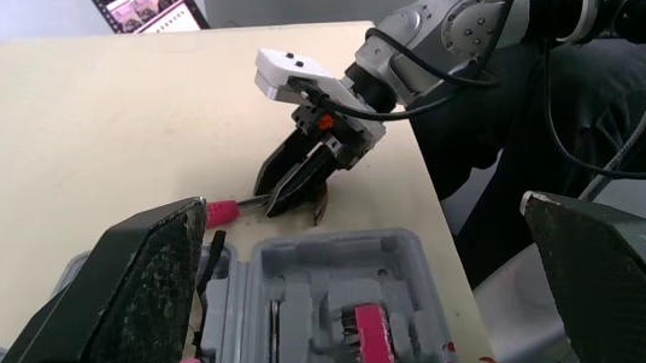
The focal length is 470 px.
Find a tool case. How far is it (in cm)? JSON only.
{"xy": [319, 276], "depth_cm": 31.7}
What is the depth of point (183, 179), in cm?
42.5
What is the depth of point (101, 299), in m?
0.061
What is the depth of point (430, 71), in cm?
34.0
